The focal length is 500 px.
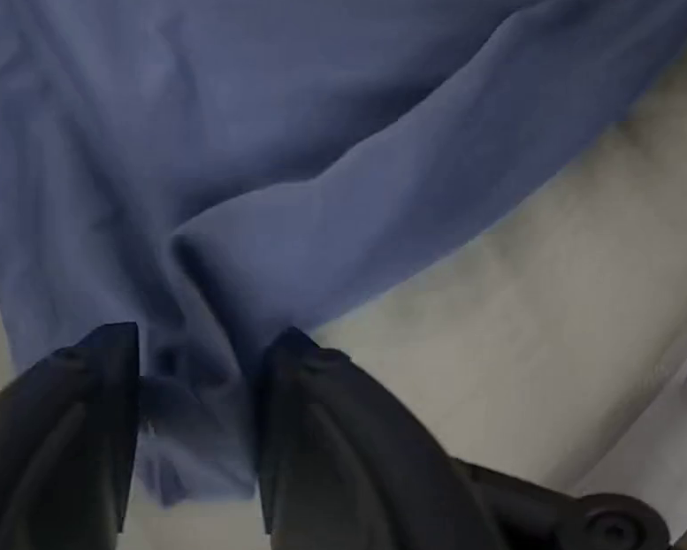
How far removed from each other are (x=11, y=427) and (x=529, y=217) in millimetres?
169

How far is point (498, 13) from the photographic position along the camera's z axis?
20.3 centimetres

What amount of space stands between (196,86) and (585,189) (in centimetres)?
15.5

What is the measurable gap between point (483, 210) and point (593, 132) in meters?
0.065

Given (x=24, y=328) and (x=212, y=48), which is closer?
(x=24, y=328)

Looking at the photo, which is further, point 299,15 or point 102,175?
point 299,15

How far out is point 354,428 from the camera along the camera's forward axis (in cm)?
8.1

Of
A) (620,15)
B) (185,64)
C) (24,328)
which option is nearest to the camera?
(24,328)

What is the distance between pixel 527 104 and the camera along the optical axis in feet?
0.613

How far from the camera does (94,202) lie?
153 mm

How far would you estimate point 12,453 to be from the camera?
0.200ft

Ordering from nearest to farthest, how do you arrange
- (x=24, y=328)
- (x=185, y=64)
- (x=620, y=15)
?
(x=24, y=328), (x=185, y=64), (x=620, y=15)

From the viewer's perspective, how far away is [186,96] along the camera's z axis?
16.6 cm

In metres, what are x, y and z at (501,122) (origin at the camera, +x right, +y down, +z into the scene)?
(0.062, -0.054, 0.183)

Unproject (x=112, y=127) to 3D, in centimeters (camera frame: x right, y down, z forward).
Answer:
(-8.1, -5.0, 15.8)

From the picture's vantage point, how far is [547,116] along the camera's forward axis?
7.44 inches

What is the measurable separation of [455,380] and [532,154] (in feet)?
0.288

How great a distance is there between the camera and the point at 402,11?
0.646 ft

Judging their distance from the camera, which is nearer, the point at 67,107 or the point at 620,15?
the point at 67,107

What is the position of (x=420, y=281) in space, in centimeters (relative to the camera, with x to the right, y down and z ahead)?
(2.6, 0.3, 17.2)

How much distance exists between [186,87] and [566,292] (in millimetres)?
157

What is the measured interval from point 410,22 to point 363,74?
0.126ft

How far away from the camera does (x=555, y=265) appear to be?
17.6 centimetres
